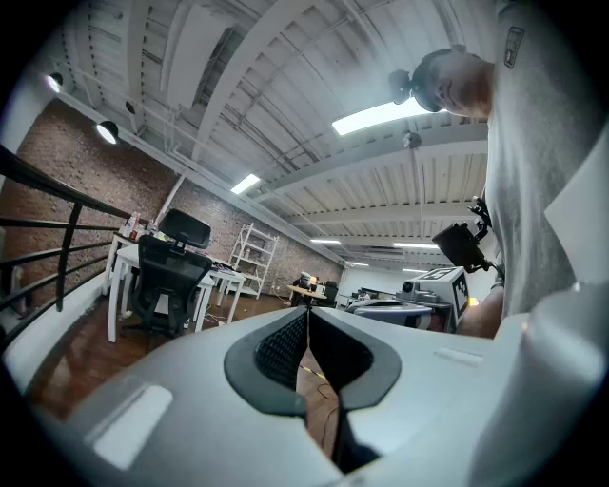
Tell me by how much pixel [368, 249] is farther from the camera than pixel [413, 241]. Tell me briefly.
Depth difference is 1.16 m.
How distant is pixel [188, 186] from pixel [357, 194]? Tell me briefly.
roughly 4.17 m
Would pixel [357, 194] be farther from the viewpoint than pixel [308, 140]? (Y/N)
Y.
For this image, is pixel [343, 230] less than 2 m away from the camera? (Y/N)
N.
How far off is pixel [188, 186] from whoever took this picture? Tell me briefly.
Maybe 2.99 m.
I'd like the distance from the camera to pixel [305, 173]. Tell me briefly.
Depth: 2.51 m.
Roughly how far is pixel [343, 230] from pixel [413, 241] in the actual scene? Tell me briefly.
About 2.33 m apart.
